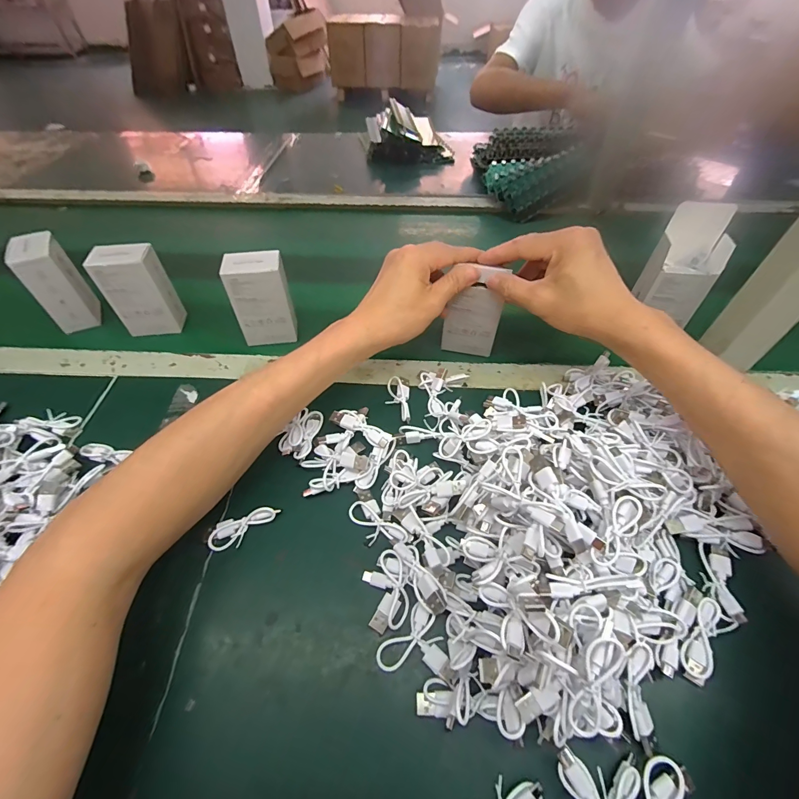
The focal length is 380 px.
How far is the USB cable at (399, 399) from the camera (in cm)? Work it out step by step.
Edges: (401, 378), (402, 421)
Real size ≈ 4.6 cm
Size in pixels = √((402 − 401)² + (421 − 378)²) = 43 px
Distance = focal length × real size ÷ size in pixels = 380 × 4.6 ÷ 43 = 40.7 cm
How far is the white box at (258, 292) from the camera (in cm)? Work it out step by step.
Edges: (246, 252), (269, 344)
Real size ≈ 11.4 cm
Size in pixels = √((269 − 246)² + (344 − 252)²) = 95 px
Distance = focal length × real size ÷ size in pixels = 380 × 11.4 ÷ 95 = 45.6 cm
